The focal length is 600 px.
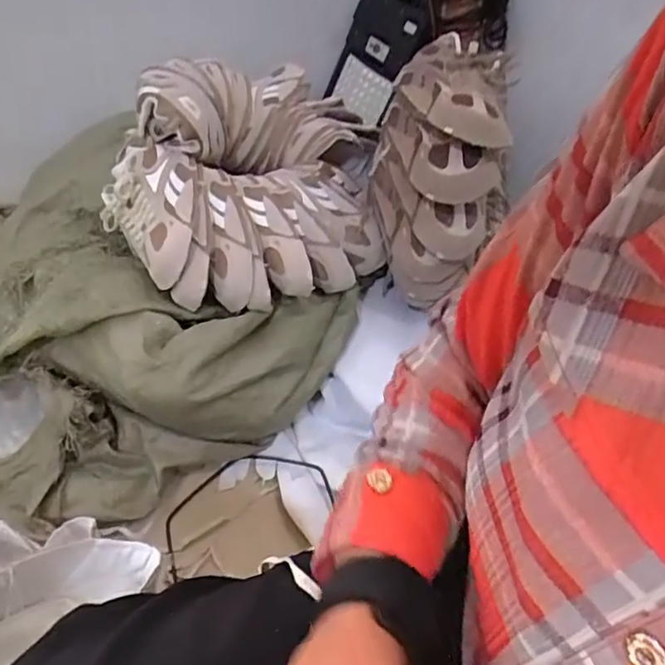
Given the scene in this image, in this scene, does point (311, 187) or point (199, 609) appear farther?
point (311, 187)

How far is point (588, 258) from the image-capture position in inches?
8.56

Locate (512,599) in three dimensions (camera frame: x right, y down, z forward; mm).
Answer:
(70, 104, 238)

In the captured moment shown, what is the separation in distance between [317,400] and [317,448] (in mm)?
75

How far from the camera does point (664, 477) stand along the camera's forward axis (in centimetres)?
19.8

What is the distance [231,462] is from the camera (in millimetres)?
901

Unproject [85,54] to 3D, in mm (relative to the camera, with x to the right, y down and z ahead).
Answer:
(-315, -354, 753)

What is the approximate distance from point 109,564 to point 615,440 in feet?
1.351

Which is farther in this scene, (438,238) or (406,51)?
(406,51)

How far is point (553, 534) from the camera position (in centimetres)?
21.9

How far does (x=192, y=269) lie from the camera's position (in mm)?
807

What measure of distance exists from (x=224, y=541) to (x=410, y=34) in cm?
110.4

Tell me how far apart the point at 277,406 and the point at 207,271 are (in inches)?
8.34

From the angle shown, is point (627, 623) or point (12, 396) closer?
point (627, 623)

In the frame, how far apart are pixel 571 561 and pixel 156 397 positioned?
23.72 inches

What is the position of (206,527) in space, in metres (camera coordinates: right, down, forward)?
(-0.180, 0.278, 0.835)

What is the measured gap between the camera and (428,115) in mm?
786

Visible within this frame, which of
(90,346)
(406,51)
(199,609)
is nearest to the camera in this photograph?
(199,609)

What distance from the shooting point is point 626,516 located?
8.05 inches

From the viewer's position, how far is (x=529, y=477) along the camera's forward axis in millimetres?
226

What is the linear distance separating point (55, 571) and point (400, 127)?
707 millimetres

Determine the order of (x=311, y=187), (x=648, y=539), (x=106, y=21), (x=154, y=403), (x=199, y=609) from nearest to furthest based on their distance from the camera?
(x=648, y=539)
(x=199, y=609)
(x=106, y=21)
(x=154, y=403)
(x=311, y=187)

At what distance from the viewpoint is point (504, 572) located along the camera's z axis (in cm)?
24.2
